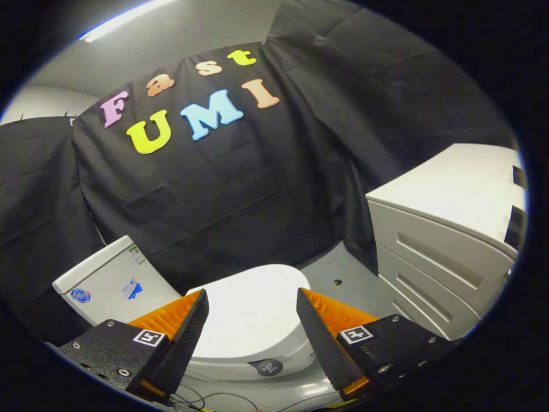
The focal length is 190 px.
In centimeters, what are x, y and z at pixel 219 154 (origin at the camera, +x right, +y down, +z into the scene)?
(-35.3, -39.2, 114.7)

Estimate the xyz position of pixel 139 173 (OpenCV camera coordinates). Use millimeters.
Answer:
(-940, -277, 1055)

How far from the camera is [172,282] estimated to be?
3.493 feet

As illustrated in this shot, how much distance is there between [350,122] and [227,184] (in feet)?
2.79

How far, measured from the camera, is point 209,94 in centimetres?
113.5

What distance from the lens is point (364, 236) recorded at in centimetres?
107.2

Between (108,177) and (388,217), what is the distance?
1603mm

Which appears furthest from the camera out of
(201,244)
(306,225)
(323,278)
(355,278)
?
(306,225)

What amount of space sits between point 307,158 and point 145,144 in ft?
3.93

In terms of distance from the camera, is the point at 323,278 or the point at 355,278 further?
the point at 323,278

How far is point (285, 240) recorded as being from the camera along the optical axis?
1222mm

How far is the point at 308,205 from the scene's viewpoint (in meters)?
1.25

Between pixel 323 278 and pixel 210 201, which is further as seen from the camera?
pixel 210 201

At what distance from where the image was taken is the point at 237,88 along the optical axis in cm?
115.6

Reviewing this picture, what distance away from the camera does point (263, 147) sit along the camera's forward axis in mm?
1188

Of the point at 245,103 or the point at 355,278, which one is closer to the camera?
the point at 355,278

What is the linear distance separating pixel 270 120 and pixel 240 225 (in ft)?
2.76

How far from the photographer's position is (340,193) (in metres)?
1.23

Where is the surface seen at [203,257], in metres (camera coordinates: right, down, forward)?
(-0.460, 0.388, 1.118)

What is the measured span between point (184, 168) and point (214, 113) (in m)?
0.51

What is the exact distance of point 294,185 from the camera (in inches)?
48.19

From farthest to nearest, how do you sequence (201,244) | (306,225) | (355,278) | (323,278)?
(306,225), (201,244), (323,278), (355,278)

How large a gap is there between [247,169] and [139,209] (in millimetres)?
803
